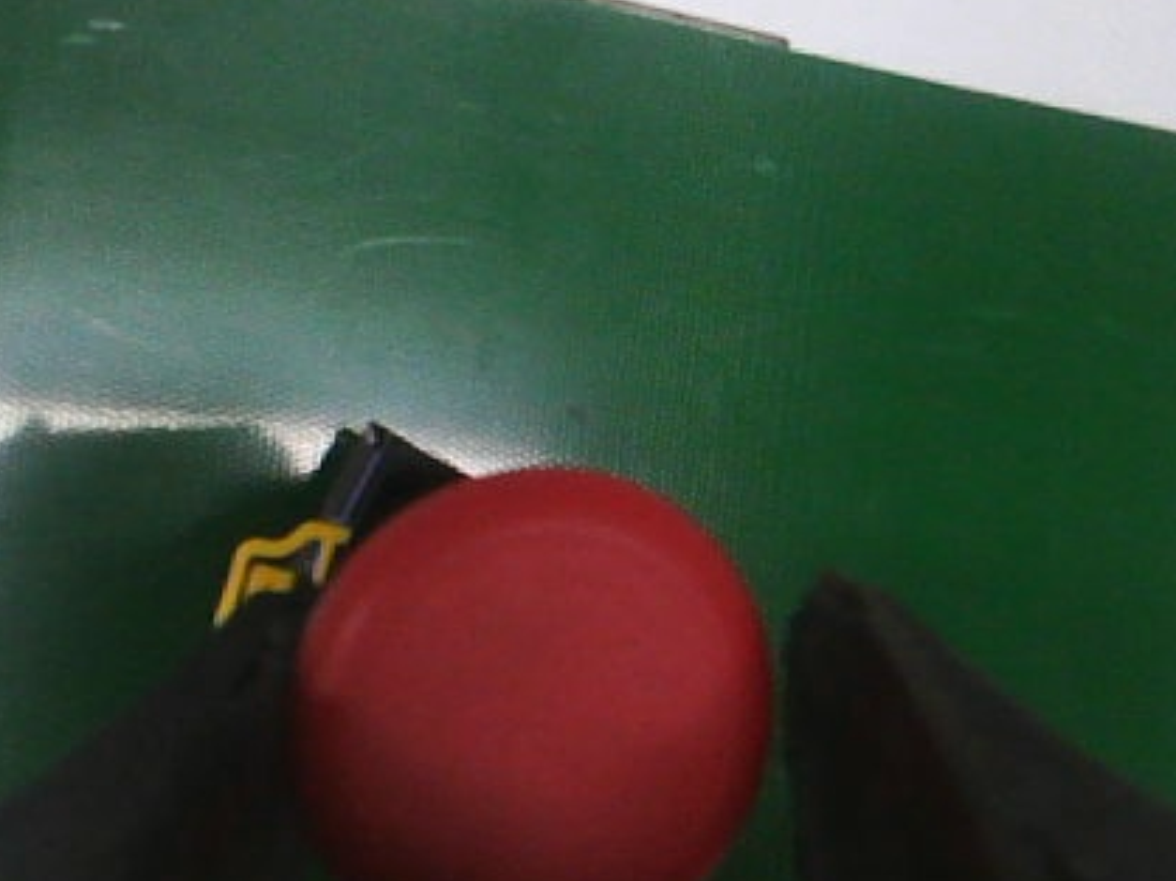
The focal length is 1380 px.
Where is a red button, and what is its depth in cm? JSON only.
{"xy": [538, 671], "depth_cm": 10.9}
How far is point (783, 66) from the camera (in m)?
0.199
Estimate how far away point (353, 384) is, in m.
0.180
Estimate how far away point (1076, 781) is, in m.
0.086
